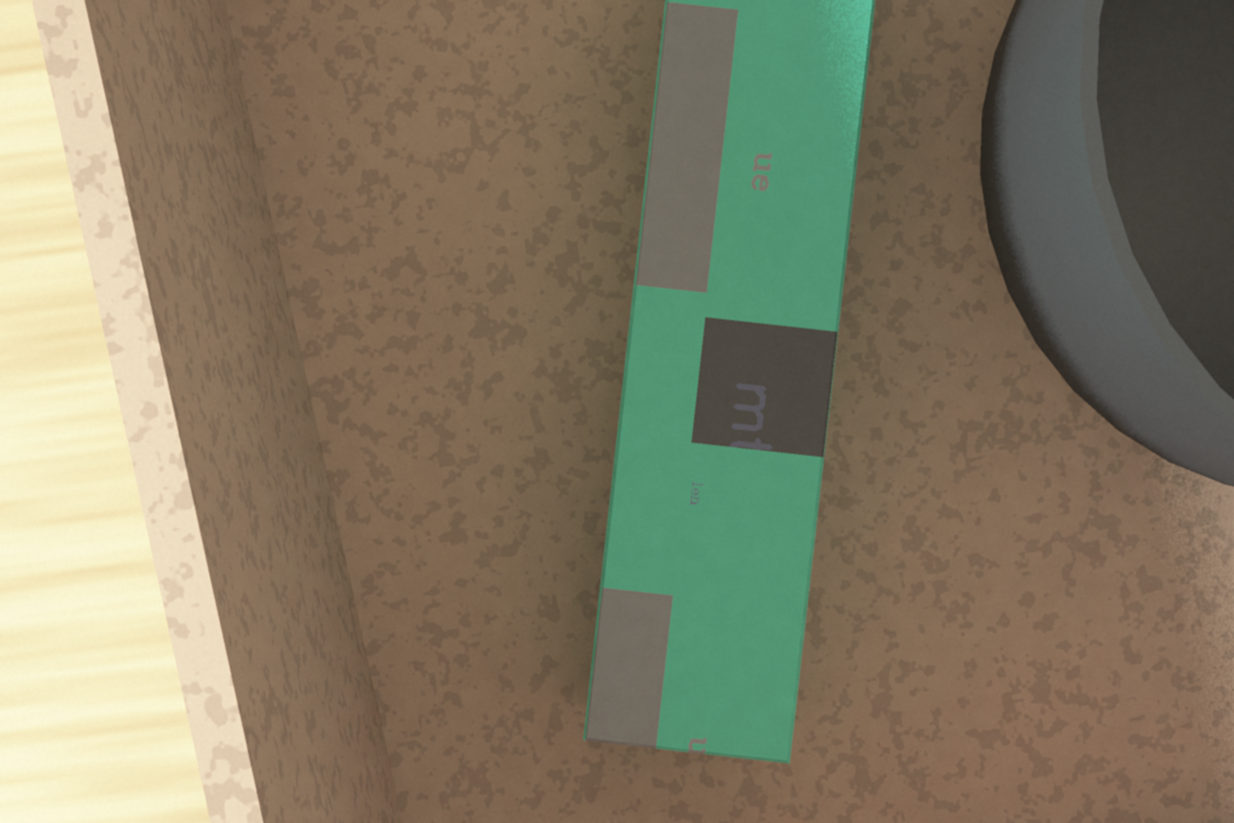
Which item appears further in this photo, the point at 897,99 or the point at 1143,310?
the point at 897,99

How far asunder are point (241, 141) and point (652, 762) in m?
0.175

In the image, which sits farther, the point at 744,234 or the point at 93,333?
the point at 93,333

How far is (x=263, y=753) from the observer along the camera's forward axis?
27.8cm

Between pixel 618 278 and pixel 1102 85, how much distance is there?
123 millimetres

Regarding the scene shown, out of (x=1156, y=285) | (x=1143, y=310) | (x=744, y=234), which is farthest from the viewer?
(x=1156, y=285)

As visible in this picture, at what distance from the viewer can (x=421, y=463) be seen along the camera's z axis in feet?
1.265

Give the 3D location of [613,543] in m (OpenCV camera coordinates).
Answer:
(-0.001, 0.028, 0.348)

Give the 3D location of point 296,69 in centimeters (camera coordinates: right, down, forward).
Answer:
(-7.7, -8.2, 38.5)

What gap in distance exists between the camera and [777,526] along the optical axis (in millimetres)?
348

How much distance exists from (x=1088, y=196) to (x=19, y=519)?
25.8 cm

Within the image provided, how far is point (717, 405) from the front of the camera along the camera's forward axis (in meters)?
0.348

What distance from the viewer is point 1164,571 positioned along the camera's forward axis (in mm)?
384

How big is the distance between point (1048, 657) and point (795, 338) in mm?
105

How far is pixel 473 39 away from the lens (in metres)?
0.384

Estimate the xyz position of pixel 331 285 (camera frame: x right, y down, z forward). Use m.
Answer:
(-0.068, -0.030, 0.385)

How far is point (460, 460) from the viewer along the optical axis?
15.17 inches

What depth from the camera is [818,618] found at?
15.16 inches

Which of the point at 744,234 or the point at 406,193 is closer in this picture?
the point at 744,234

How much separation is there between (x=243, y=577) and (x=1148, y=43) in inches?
9.52

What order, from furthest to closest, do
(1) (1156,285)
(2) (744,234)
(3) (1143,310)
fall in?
(1) (1156,285)
(2) (744,234)
(3) (1143,310)

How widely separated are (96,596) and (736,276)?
6.84 inches

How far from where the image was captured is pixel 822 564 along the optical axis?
385 millimetres
